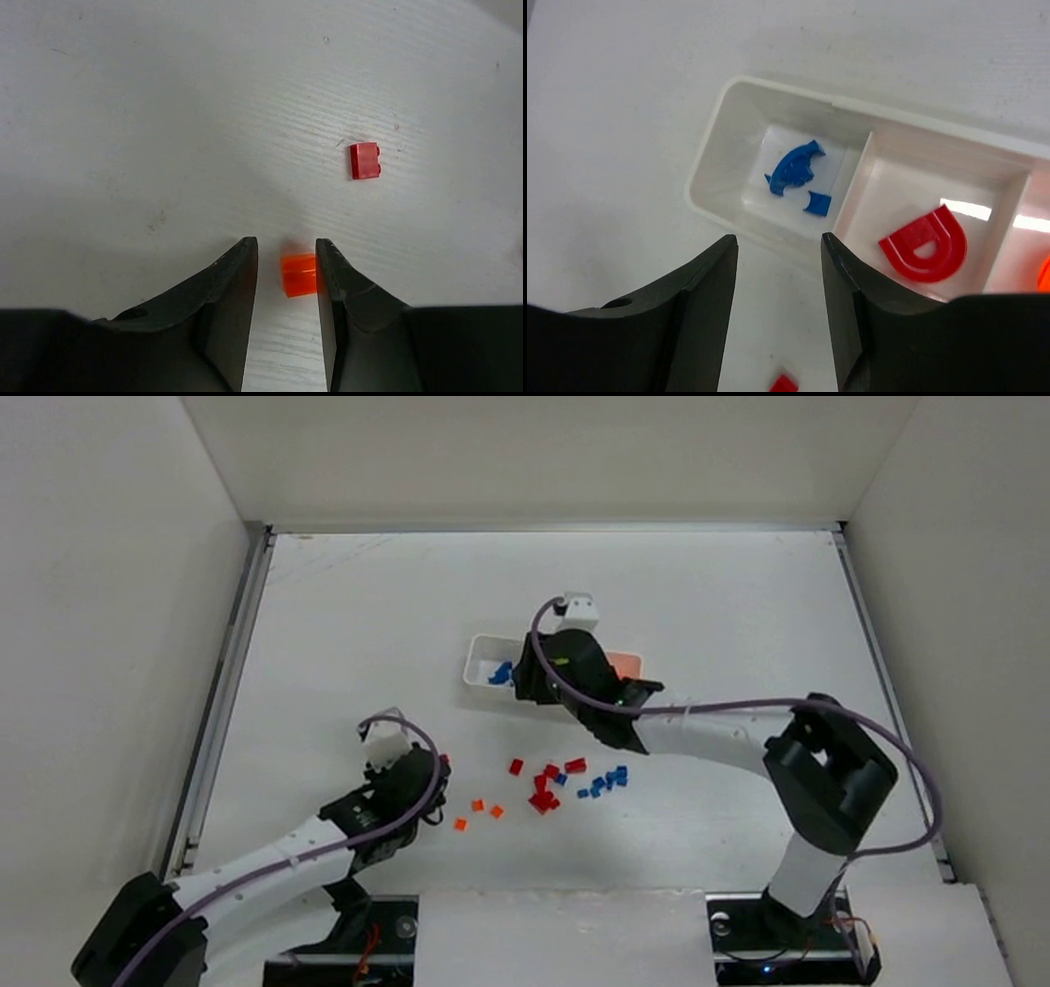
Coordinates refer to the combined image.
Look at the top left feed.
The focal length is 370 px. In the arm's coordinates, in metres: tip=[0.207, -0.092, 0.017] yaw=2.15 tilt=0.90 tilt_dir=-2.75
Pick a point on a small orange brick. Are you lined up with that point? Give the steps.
Small orange brick: pixel (299, 274)
Going straight down, the gripper lands at: (285, 242)
Offset right in the picture ~ 0.005 m
Offset up in the picture ~ -0.014 m
Picture right, in the arm's axes = (cos(yaw), sin(yaw)) = (cos(2.15), sin(2.15)) = (-0.547, 0.837)
Picture up, in the arm's axes = (-sin(yaw), cos(yaw)) = (-0.837, -0.547)
Move = offset right * picture right + offset up * picture up = 0.005 * (-0.547, 0.837) + (-0.014) * (-0.837, -0.547) = (0.009, 0.012) m
Target = tip + move = (0.207, -0.092) + (0.009, 0.012) = (0.216, -0.080) m
Distance to move = sqrt(0.009**2 + 0.012**2) = 0.015 m
Lined up (within 0.02 m)? 0.015 < 0.02, so yes
